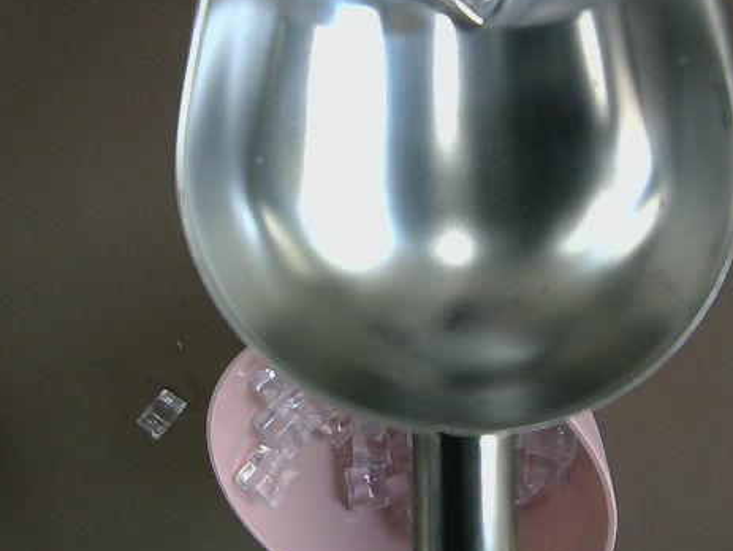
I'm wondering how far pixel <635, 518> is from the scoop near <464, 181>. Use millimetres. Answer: about 371 millimetres
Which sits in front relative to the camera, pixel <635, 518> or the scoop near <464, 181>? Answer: the scoop near <464, 181>
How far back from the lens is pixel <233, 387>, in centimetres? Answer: about 36.0 centimetres
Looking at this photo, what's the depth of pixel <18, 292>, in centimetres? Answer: about 51.9 centimetres
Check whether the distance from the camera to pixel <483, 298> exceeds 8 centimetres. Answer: yes
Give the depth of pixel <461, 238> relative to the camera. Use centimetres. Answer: about 13.6 centimetres
